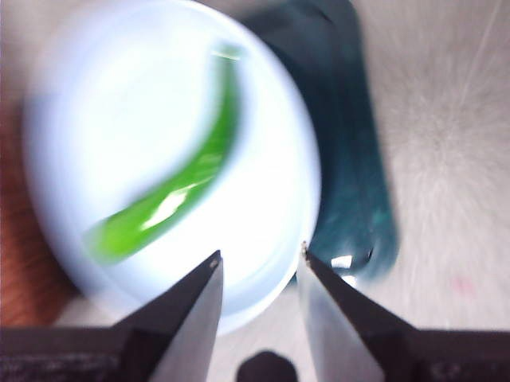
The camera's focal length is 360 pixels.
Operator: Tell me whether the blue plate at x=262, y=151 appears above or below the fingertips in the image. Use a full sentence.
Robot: In the image, the blue plate at x=262, y=151 is above the fingertips.
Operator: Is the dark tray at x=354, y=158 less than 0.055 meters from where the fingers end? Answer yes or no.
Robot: No.
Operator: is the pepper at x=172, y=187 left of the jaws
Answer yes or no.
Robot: Yes.
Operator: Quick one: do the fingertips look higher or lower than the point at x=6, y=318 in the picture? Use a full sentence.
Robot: In the picture, the fingertips appear higher than the point at x=6, y=318.
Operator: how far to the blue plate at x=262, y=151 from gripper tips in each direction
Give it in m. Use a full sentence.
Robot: To touch the blue plate at x=262, y=151, the robot must shift its gripper 0.000 meters to the left, 0.016 meters up and 0.102 meters forward.
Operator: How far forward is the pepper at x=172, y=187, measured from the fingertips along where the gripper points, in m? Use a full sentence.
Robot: The gripper's remaining advance to be level with the pepper at x=172, y=187 is 0.097 meters.
